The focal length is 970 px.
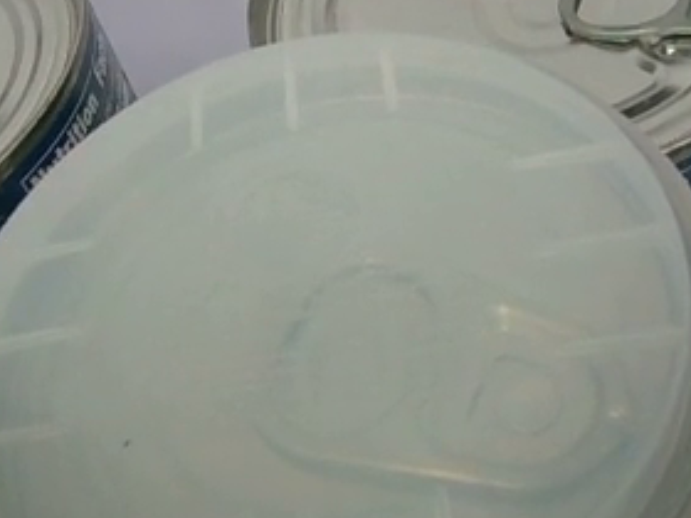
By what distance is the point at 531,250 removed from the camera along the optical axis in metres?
0.085

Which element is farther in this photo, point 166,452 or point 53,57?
point 53,57

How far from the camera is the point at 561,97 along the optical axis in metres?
0.093

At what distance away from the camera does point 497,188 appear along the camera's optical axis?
0.088m

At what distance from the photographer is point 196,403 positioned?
0.080 meters

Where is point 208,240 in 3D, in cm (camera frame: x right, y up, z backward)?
(-1.2, 0.2, -8.8)

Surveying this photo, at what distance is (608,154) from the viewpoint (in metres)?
0.089

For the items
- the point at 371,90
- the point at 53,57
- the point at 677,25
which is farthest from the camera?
the point at 53,57

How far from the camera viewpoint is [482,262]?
8.4 centimetres

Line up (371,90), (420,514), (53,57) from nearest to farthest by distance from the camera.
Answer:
(420,514), (371,90), (53,57)

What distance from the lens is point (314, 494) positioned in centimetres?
7.5

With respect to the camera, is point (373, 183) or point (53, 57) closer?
point (373, 183)

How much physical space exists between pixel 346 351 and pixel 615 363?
2.2cm

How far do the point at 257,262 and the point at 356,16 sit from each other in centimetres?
7.6

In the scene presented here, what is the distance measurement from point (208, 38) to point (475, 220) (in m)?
0.310

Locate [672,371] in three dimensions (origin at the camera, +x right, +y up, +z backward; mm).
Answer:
(27, -9, -78)

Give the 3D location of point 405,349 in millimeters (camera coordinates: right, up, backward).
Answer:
(5, -7, -81)

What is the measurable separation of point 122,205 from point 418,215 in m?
0.028

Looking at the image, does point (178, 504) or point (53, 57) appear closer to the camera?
point (178, 504)

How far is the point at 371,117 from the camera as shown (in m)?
0.094

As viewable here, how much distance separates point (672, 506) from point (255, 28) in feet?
0.342

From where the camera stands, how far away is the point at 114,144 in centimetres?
9.5
